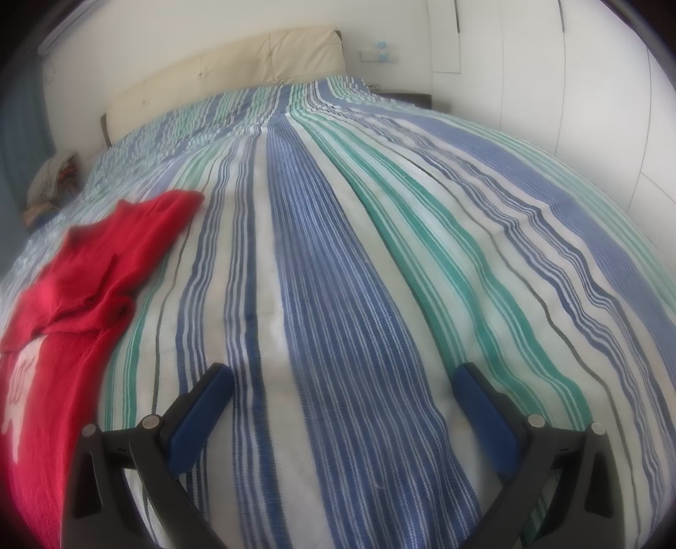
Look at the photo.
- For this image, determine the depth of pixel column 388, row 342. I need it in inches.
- roughly 4.2 in
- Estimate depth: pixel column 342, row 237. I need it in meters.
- roughly 0.156 m
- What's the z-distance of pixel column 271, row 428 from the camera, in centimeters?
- roughly 8.6 cm
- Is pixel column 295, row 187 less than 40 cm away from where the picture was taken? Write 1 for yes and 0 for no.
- 1
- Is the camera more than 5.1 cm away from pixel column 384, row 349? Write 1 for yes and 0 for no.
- 1
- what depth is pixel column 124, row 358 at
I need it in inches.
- roughly 4.3 in
